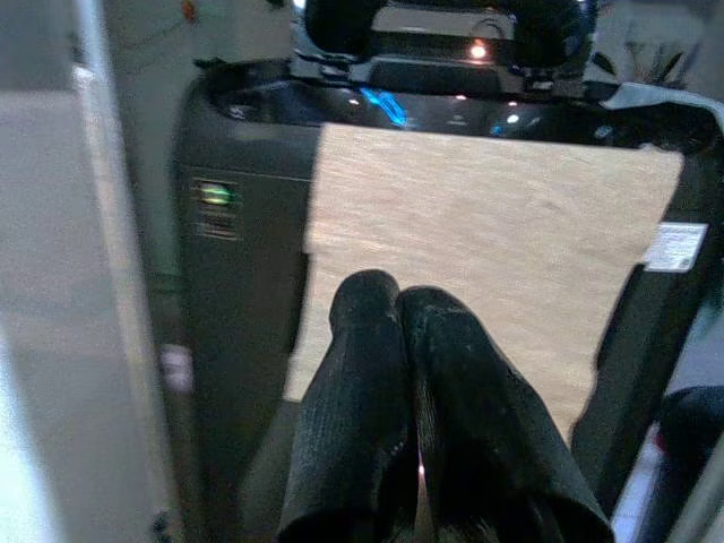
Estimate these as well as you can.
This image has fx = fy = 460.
<question>Estimate depth: the hanging cloth at (499, 259). Give it in m.</question>
<answer>Approximately 0.406 m.</answer>
<question>What depth would a depth sensor at the camera report for the spot at (128, 243)? Give it in m.</question>
<answer>Close to 0.490 m.</answer>
<question>Compute the depth of the spot at (275, 327) in camera coordinates. Give it in m.</question>
<answer>Roughly 0.466 m.</answer>
<question>Tell me how far into the scene the spot at (322, 174) sits, measured from the camera. Give it in m.</question>
<answer>Looks like 0.397 m.</answer>
<question>Roughly how far is the spot at (459, 181) from the hanging cloth at (499, 259) in the actual scene? Give it in m.</question>
<answer>0.079 m or so.</answer>
<question>How far into the scene is the spot at (421, 232), counting from the camera? Give it in m.</question>
<answer>The camera is 0.403 m from the spot at (421, 232).</answer>
<question>How far off is the spot at (484, 298) from whoever took this picture? Give it in m.</question>
<answer>0.421 m from the camera.</answer>
<question>Judging from the image, how far is the spot at (421, 232) from the spot at (128, 243)? Give it in m.</question>
<answer>I'd say 0.315 m.</answer>
